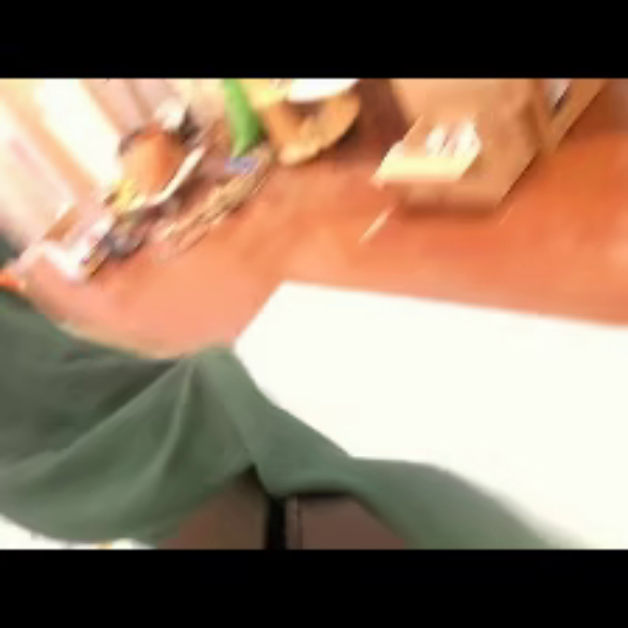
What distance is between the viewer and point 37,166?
369.3 cm

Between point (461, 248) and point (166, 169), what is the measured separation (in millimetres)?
2086

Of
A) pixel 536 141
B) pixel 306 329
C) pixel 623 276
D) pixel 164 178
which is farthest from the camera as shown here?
pixel 164 178

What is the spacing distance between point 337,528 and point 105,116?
3.983 meters

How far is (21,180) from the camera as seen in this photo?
368.6cm

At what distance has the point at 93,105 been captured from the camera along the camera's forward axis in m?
3.685

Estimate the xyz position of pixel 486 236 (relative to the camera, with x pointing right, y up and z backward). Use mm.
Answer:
(562, 300, -1690)

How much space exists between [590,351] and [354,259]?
4.211 ft

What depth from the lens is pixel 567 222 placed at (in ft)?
5.144

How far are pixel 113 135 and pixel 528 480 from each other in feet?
12.018

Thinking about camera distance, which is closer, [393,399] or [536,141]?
[393,399]

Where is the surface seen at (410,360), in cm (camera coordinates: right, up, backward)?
(17.7, -1.2, -82.1)

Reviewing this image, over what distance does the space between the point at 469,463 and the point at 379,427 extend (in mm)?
127

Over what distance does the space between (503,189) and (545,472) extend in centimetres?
132.6

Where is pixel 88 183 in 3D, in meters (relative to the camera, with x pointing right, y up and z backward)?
(-1.101, 1.002, -3.848)

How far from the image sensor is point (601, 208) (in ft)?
5.064

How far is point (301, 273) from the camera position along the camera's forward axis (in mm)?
2064

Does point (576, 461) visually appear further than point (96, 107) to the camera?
No

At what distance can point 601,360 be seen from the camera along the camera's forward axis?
0.677m

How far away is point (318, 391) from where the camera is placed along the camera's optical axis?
0.874 m

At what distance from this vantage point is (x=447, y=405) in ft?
2.438

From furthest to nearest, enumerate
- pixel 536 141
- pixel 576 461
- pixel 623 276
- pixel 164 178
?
pixel 164 178 > pixel 536 141 > pixel 623 276 > pixel 576 461
